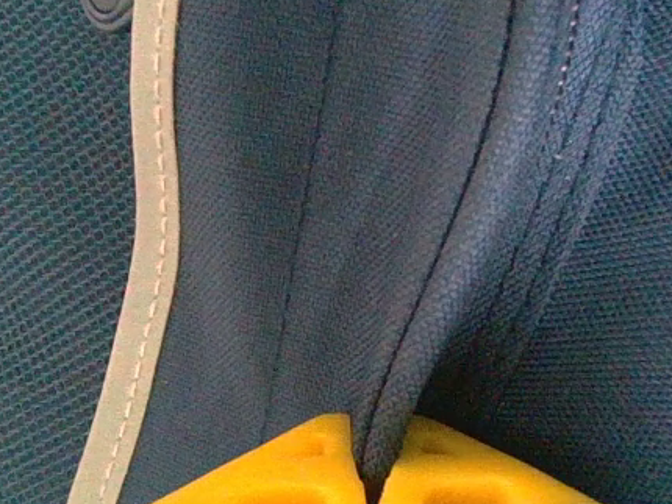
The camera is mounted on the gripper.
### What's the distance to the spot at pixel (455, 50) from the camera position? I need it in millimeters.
Estimated at 77 millimeters.

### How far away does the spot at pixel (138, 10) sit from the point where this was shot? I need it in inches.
Maybe 3.9 inches.

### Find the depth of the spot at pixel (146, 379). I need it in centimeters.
It's roughly 11.2 centimeters from the lens.

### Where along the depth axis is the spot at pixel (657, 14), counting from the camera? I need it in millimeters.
Approximately 81 millimeters.

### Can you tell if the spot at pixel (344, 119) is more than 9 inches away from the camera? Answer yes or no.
no

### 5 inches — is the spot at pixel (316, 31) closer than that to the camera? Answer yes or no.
yes

